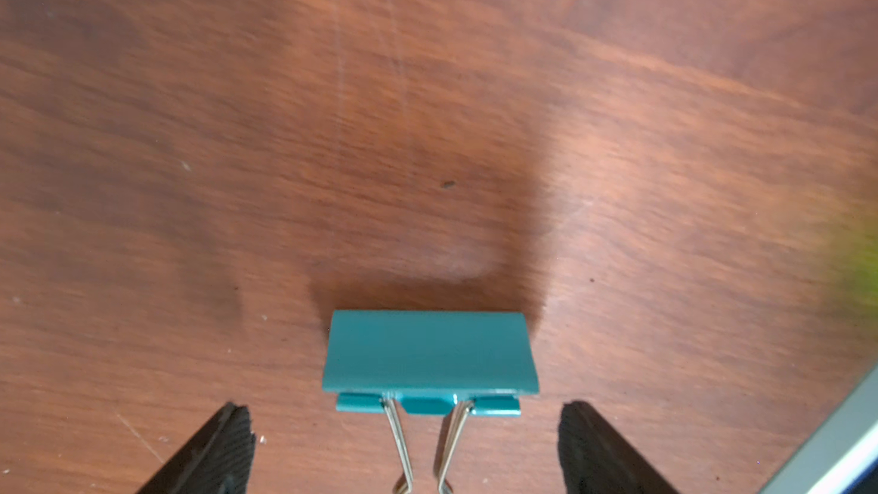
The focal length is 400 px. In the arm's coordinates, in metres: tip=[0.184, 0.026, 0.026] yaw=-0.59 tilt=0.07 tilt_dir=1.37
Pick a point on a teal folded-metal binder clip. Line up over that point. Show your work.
Teal folded-metal binder clip: at (439, 361)
Going straight down, the gripper lands at: (412, 389)
Offset right in the image ≈ 0.007 m
Offset up in the image ≈ 0.014 m
Image right, in the arm's axes = (cos(yaw), sin(yaw)) = (cos(-0.59), sin(-0.59)) = (0.831, -0.556)
Image up, in the arm's axes = (-sin(yaw), cos(yaw)) = (0.556, 0.831)
Move = offset right × image right + offset up × image up = 0.007 × (0.831, -0.556) + 0.014 × (0.556, 0.831) = (0.014, 0.008) m
Target = tip + move = (0.184, 0.026) + (0.014, 0.008) = (0.198, 0.034) m
Distance to move = √(0.014² + 0.008²) = 0.016 m
Already lined up (within 0.02 m)? 0.016 < 0.02, so yes
